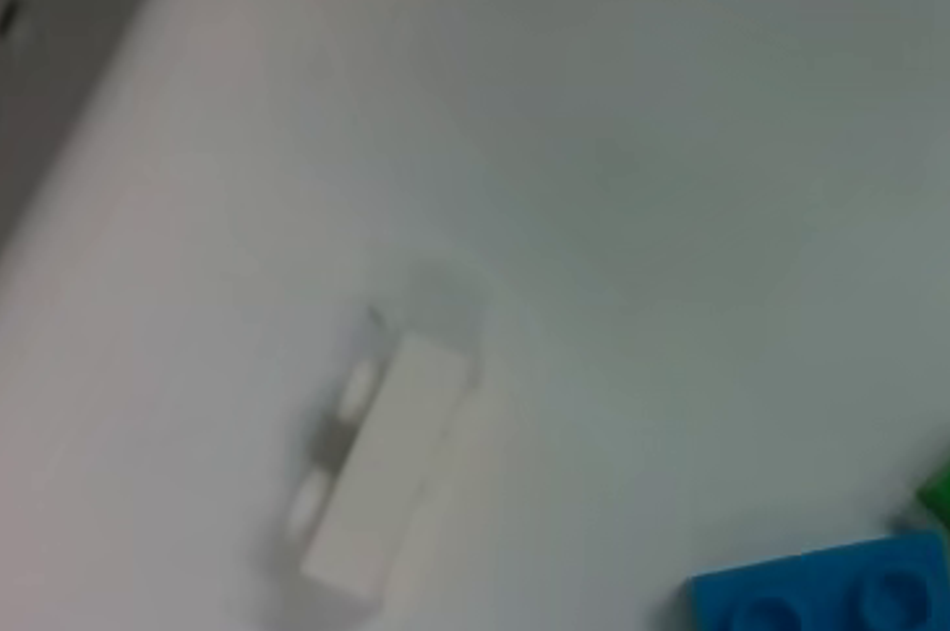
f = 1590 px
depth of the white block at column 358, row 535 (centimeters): 18.5
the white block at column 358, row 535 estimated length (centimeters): 3.3
